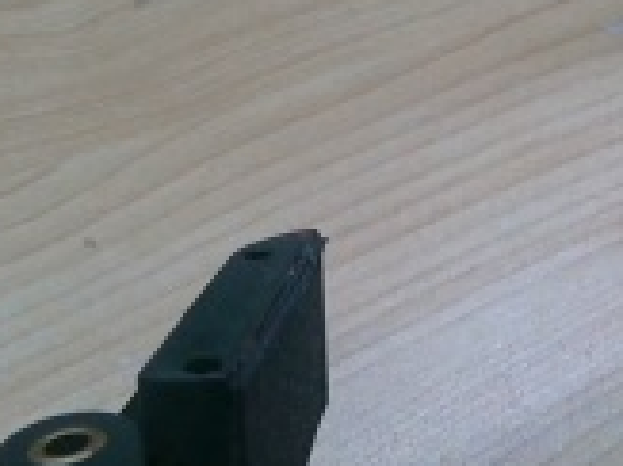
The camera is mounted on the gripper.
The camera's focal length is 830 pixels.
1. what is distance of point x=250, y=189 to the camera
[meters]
Approximately 0.183 meters.
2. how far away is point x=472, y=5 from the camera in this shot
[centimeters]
It's about 22.7 centimeters away.
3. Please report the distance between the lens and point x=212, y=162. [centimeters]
Depth: 18.9 centimeters.
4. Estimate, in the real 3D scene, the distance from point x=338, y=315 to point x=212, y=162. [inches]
roughly 2.0 inches
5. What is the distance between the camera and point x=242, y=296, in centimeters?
Roughly 8.7 centimeters from the viewpoint.
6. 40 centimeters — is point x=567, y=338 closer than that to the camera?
Yes
